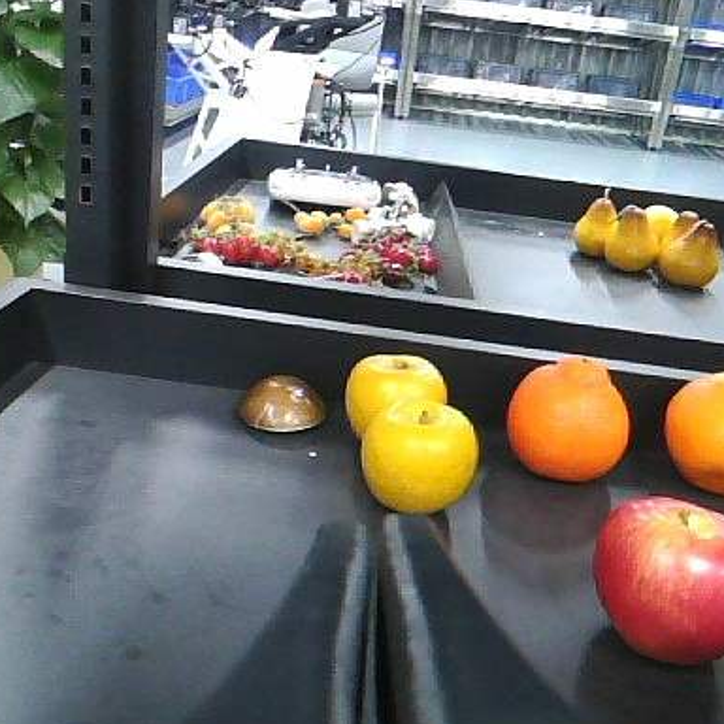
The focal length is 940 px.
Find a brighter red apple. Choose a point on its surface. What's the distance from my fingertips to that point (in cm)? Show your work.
Where the fingertips would meet: at (382, 583), depth ≈ 12.0 cm
Brighter red apple: at (681, 568), depth ≈ 53.2 cm
Ahead = object depth - fingertip depth = 53.2 - 12.0 = 41.2 cm
Right of the fingertips ≈ 16.8 cm
Down from the fingertips ≈ 9.3 cm
Straight-line distance = sqrt(ahead^2 + right^2 + down^2) = sqrt(41.2^2 + 16.8^2 + 9.3^2) = 45.5 cm
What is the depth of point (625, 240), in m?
1.41
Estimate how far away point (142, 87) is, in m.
0.84
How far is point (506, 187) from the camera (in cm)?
170.9
